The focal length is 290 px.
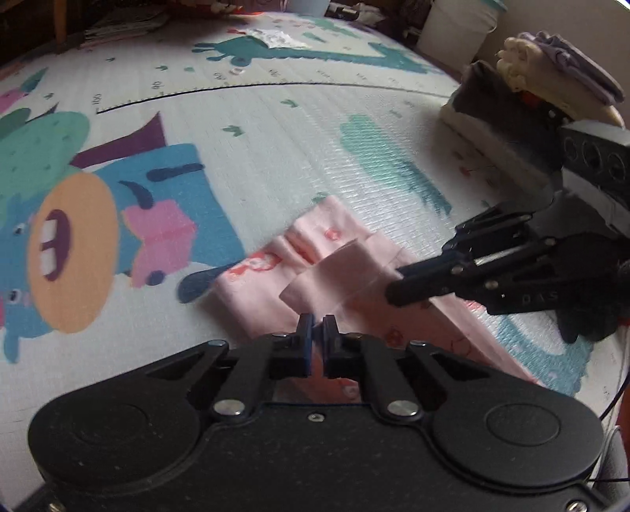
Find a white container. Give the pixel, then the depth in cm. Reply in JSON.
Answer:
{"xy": [456, 28], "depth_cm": 89.8}

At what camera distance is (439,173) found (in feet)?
1.26

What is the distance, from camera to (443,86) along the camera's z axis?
71.5 cm

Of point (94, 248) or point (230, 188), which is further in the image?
point (230, 188)

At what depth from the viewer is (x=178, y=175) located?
10.02 inches

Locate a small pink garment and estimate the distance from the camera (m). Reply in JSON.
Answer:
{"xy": [256, 291], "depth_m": 0.201}

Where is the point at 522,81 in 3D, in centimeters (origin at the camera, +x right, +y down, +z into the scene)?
(34.5, -29.0, 33.3)

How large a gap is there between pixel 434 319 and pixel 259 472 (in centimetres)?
16.7

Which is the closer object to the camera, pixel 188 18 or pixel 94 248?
pixel 94 248

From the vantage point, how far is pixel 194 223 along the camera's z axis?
9.06 inches

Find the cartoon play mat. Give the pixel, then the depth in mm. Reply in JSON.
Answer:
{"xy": [275, 138], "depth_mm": 323}

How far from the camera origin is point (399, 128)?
428mm

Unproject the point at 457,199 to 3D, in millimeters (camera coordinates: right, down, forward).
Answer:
(190, -75, 359)

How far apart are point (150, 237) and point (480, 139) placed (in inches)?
21.75

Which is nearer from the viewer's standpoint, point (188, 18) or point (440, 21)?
point (188, 18)

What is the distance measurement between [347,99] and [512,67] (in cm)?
30.1

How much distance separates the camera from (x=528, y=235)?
159 mm

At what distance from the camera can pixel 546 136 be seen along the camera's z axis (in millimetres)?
355

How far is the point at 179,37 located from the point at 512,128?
719mm

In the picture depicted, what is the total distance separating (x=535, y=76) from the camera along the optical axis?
30.5 centimetres
